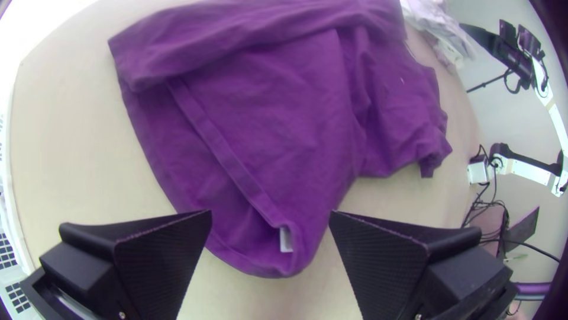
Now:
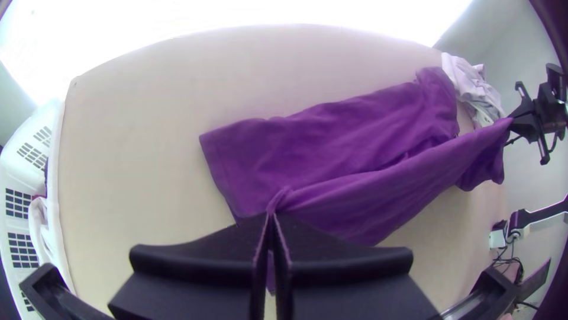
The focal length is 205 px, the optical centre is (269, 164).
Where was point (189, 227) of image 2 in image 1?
[102, 155]
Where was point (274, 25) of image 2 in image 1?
out of view
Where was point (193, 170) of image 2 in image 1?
[107, 99]
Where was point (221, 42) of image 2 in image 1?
out of view
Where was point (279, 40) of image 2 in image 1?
out of view
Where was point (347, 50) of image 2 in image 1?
out of view
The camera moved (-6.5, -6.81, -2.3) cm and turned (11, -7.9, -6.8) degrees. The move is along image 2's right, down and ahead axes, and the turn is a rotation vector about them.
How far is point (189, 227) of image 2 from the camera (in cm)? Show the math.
In image 1: (102, 155)
Lens distortion: too large to triangulate
Depth ≈ 21.6 cm
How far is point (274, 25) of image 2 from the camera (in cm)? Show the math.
In image 1: out of view, so can't triangulate
Depth ≈ 34.6 cm
